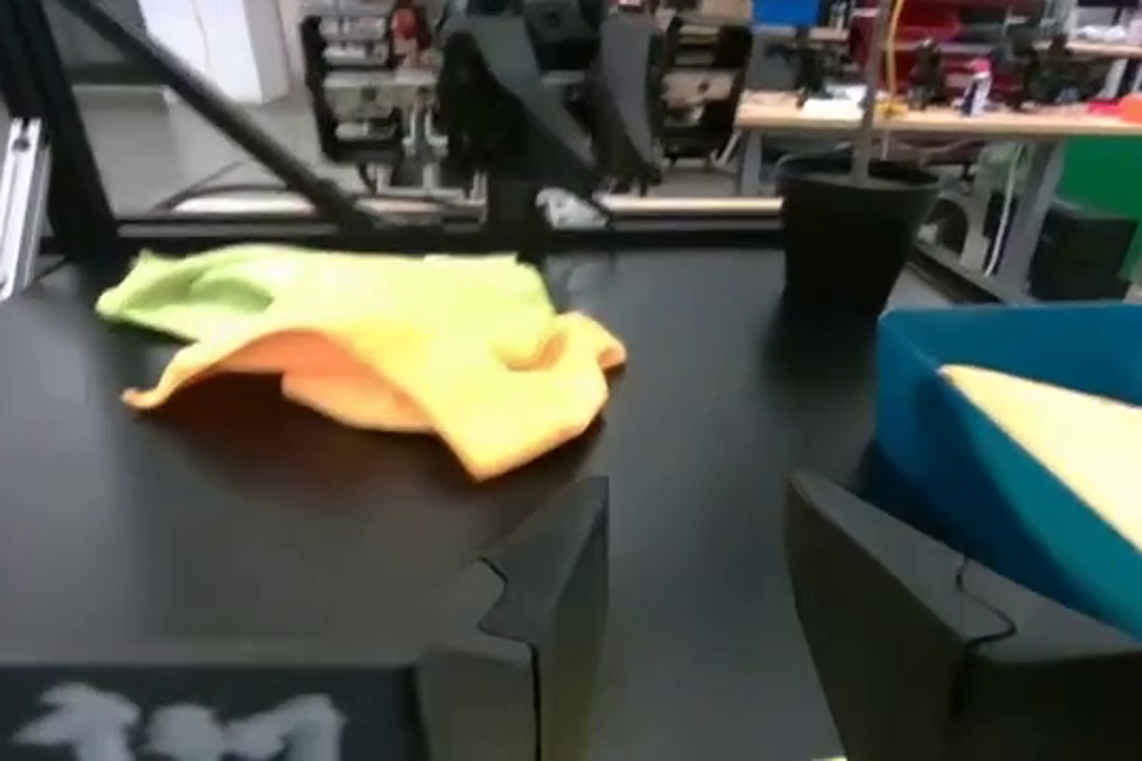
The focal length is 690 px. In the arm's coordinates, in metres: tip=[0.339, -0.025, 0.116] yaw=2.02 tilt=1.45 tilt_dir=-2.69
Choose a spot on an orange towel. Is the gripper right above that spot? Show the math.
Orange towel: pixel (436, 381)
Spot straight below the gripper: below the picture
Offset right in the picture ~ -0.103 m
Offset up in the picture ~ 0.208 m
Picture right, in the arm's axes = (cos(yaw), sin(yaw)) = (cos(2.02), sin(2.02)) = (-0.434, 0.901)
Picture up, in the arm's axes = (-sin(yaw), cos(yaw)) = (-0.901, -0.434)
Move = offset right * picture right + offset up * picture up = -0.103 * (-0.434, 0.901) + 0.208 * (-0.901, -0.434) = (-0.143, -0.183) m
Target = tip + move = (0.339, -0.025) + (-0.143, -0.183) = (0.196, -0.208) m
Length of the move = sqrt((-0.143)**2 + (-0.183)**2) = 0.232 m
Lined up (within 0.02 m)? 0.232 >= 0.02, so no
